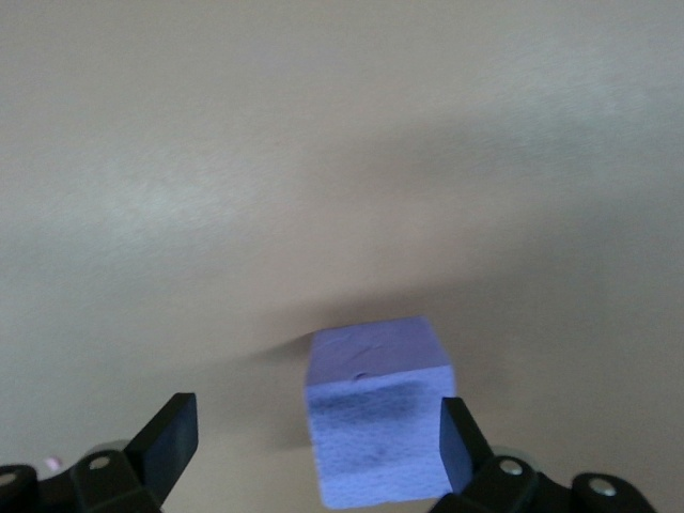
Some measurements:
Input: Is the separation between the purple block and the tool tip below 58 mm?
Output: Yes
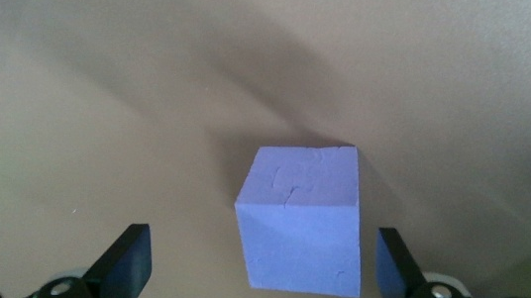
Input: Is the separation between the purple block and the tool tip below 10 mm?
Output: No
